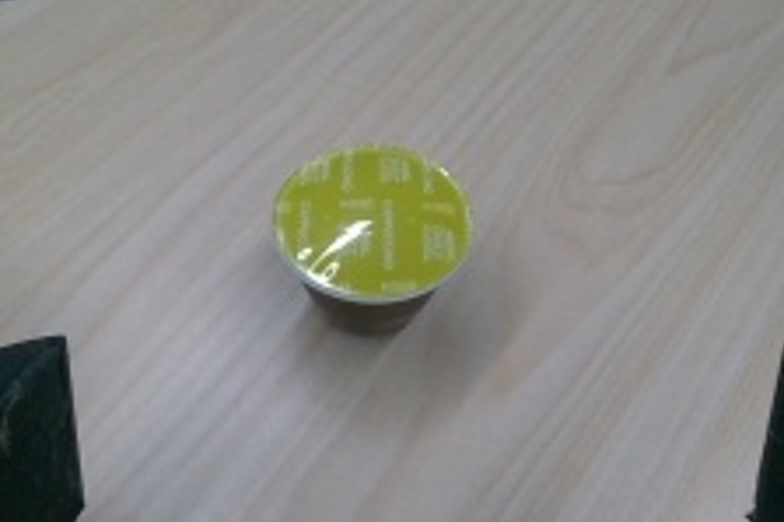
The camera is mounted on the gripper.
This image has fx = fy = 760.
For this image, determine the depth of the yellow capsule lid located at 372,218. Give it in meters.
0.201
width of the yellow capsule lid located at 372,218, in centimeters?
5.1
